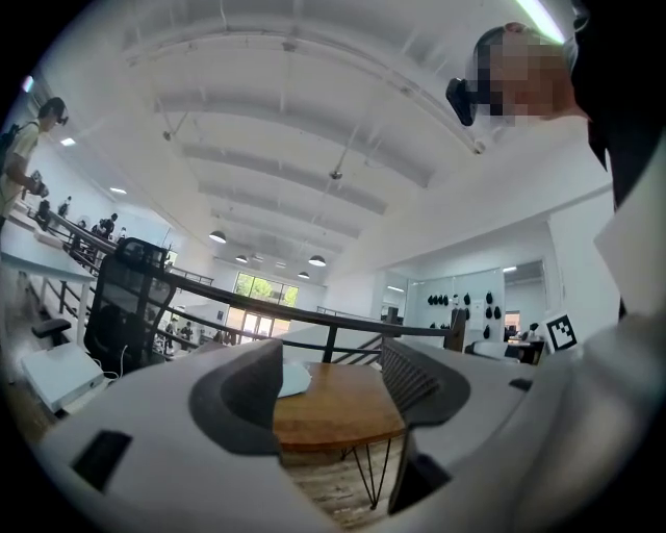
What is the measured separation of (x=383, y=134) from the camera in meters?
2.086

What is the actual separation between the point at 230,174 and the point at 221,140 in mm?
1144

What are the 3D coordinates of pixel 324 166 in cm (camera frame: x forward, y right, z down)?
(308.4, -22.5, -214.0)

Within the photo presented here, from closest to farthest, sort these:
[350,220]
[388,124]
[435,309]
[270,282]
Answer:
1. [388,124]
2. [435,309]
3. [350,220]
4. [270,282]

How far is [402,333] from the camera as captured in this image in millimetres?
1270

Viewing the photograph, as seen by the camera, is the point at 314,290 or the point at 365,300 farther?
the point at 314,290

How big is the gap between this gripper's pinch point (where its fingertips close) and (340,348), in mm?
1152

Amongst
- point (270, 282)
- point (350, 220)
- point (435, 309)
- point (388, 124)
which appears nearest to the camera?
point (388, 124)

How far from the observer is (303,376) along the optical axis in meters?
0.532

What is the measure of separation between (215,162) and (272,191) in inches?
69.24

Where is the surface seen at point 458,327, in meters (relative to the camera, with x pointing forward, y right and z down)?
(1.617, 1.579, 0.807)

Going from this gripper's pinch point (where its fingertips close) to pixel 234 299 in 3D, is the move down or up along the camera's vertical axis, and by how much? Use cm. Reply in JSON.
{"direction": "down", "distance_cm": 17.2}

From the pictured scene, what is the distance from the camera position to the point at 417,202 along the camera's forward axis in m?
2.976

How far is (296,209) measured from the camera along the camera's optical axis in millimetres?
4902

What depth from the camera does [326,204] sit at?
434.8 centimetres

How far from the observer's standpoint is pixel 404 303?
15.503ft

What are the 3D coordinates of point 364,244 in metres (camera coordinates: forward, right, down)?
(4.892, 0.958, -0.641)

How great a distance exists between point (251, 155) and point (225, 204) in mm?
2698

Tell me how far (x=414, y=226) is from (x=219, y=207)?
646.7cm

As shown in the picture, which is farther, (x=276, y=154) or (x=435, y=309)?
(x=435, y=309)

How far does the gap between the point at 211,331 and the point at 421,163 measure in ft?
33.385

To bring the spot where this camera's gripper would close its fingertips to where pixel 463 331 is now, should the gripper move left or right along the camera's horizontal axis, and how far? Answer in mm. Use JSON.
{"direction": "right", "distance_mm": 1656}

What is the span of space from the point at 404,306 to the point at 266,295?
5444mm

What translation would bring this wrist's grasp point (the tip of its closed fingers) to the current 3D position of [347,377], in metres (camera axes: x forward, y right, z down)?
(0.617, 0.059, 0.548)

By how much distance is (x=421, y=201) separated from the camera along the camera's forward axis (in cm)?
286.3

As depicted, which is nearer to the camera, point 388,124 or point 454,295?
point 388,124

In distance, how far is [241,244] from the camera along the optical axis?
6.366 metres
